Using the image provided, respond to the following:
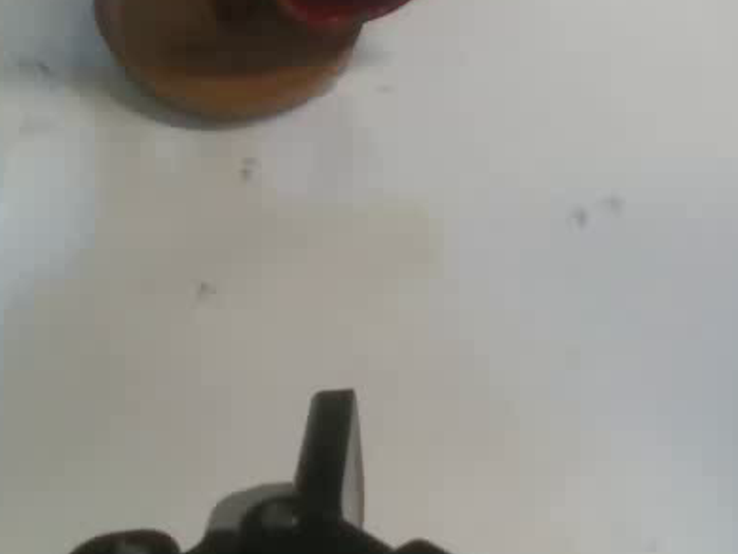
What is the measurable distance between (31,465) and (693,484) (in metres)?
0.310

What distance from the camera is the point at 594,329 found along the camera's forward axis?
585mm

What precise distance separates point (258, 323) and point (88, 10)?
0.216m

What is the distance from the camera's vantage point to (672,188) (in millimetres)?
624

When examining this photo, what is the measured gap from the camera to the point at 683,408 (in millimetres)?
570

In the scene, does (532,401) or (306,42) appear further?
(306,42)

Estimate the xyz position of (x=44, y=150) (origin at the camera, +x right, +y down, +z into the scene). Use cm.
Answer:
(-17.1, -6.7, 60.9)

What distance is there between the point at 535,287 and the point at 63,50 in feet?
0.953

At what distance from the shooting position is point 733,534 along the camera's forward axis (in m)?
0.545

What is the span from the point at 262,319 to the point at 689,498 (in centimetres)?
22.3

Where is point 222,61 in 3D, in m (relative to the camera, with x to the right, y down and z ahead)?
(-0.079, -0.117, 0.621)

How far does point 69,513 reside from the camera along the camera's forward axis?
0.529 meters

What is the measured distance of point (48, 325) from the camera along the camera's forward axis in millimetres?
567

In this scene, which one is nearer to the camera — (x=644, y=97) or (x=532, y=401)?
(x=532, y=401)

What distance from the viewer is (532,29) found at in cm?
66.6

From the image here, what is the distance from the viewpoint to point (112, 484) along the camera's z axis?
53.6cm

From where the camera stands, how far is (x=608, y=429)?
0.562m

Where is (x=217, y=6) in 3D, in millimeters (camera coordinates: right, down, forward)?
(-82, -147, 620)

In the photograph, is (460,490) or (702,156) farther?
(702,156)

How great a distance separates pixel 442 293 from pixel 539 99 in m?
0.137

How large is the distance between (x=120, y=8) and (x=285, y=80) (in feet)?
0.323
